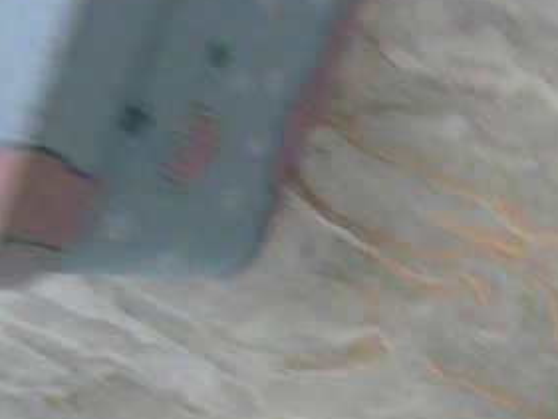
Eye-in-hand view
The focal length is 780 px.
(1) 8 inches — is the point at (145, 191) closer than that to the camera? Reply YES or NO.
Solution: YES
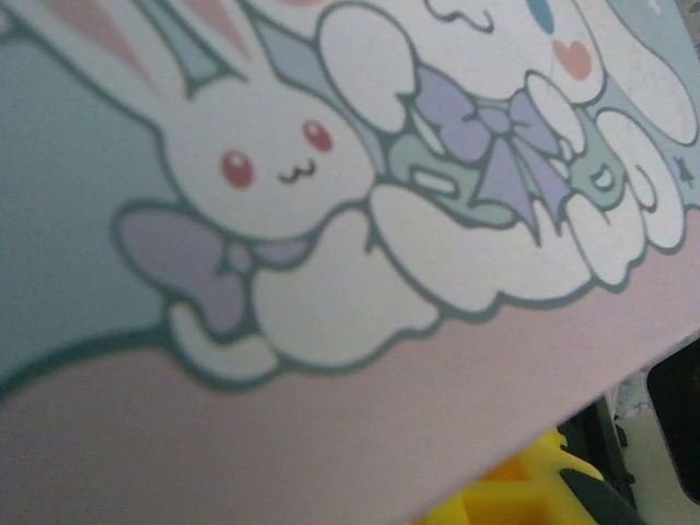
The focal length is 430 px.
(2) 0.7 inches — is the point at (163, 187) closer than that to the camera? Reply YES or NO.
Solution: NO
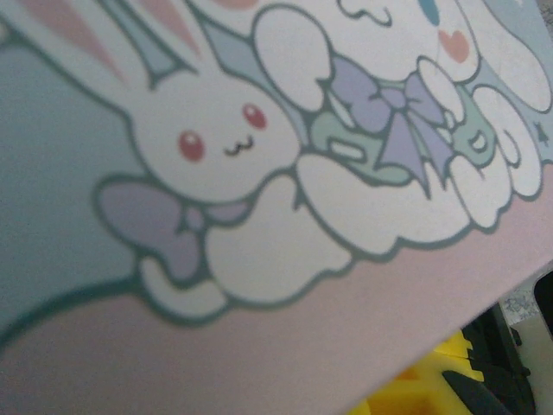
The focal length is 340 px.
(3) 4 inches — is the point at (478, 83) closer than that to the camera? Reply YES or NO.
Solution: YES
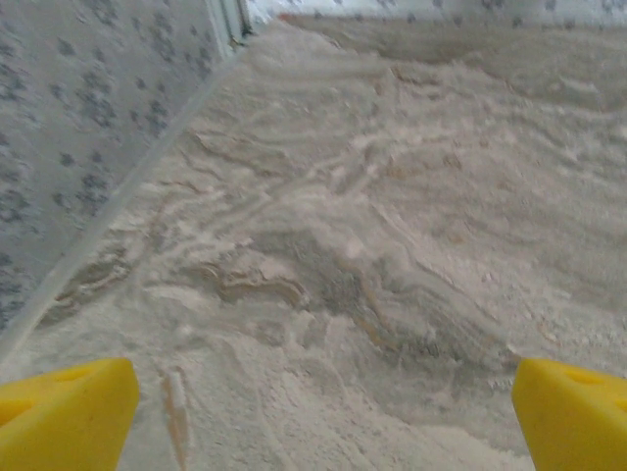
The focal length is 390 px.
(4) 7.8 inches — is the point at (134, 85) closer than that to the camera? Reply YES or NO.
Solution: NO
